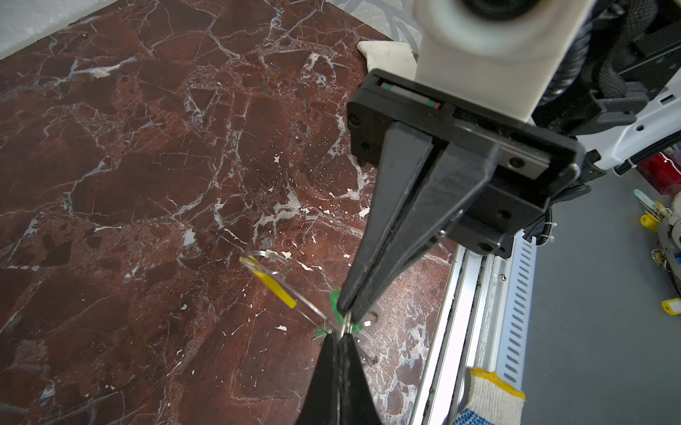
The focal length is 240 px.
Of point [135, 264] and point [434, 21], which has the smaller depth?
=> point [434, 21]
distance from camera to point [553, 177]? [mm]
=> 101
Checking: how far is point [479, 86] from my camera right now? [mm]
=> 100
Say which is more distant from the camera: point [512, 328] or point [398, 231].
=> point [512, 328]
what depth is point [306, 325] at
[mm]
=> 293
